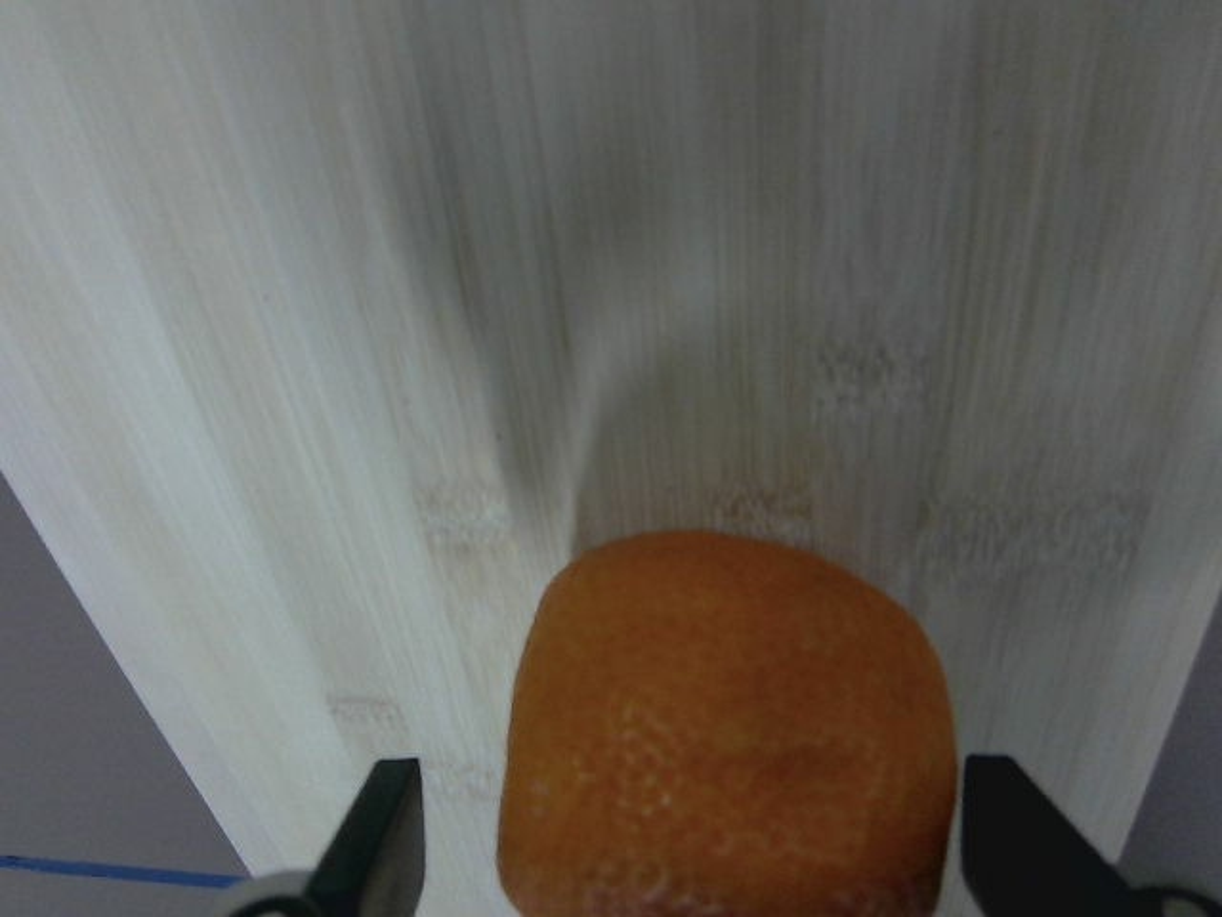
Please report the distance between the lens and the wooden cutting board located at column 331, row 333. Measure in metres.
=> 0.154 m
